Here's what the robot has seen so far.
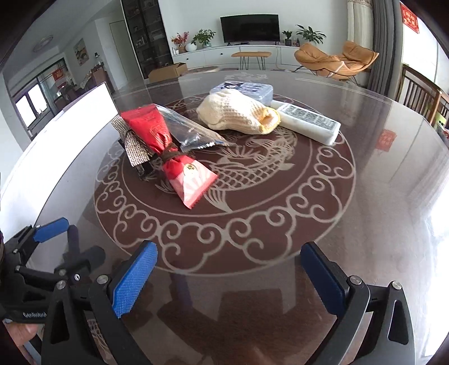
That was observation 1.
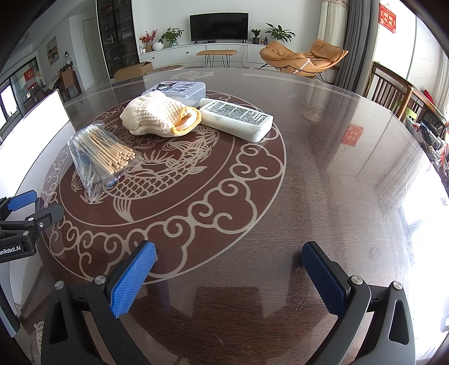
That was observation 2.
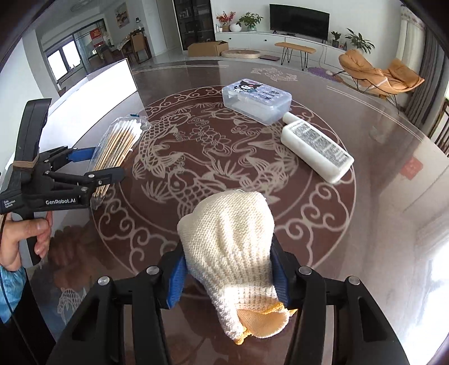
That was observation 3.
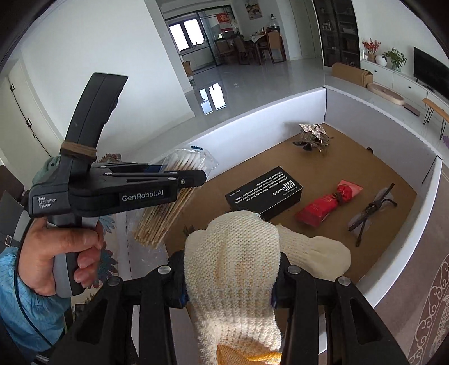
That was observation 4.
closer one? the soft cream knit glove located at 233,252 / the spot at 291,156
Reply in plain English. The soft cream knit glove located at 233,252.
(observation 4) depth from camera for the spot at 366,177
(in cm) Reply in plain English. About 24.0 centimetres.
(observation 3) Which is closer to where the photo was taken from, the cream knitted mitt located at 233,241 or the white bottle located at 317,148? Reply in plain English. It's the cream knitted mitt.
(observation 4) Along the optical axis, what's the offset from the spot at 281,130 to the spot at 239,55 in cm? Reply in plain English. I'd say 304.5 centimetres.
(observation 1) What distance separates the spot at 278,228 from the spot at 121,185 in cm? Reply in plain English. Just about 19.0 centimetres.
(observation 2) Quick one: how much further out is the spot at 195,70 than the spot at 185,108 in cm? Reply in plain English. Something like 21.6 centimetres.
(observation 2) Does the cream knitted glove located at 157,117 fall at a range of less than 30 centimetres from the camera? yes
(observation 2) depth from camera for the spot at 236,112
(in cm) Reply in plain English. 20.0 centimetres or so.
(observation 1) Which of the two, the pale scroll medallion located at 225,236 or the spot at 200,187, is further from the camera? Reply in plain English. That would be the spot at 200,187.
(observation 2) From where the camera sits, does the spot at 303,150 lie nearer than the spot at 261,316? no
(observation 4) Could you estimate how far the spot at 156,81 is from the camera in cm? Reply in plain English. Maybe 159.2 centimetres.
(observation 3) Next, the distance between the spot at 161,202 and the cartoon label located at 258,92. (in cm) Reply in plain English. About 18.8 centimetres apart.
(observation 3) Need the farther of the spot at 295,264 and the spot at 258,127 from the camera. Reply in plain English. The spot at 258,127, by depth.
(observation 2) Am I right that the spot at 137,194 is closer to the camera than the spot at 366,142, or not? yes
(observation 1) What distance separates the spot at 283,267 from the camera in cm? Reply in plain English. Roughly 11.5 centimetres.
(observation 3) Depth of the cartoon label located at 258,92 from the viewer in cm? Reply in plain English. Somewhere near 20.6 centimetres.
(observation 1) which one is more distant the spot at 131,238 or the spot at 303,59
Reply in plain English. The spot at 303,59 is further.
